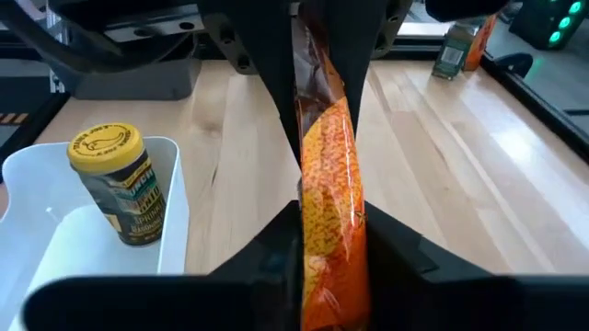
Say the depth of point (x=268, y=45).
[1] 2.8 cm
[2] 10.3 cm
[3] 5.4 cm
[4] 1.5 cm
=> [2] 10.3 cm
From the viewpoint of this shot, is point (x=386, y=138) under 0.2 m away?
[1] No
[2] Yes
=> [1] No
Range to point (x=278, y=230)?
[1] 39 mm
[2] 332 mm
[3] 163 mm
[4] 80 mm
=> [4] 80 mm
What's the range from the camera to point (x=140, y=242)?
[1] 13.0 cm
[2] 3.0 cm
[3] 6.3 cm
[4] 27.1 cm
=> [4] 27.1 cm
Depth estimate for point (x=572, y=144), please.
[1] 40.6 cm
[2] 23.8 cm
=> [1] 40.6 cm
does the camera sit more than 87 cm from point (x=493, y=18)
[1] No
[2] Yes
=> [1] No
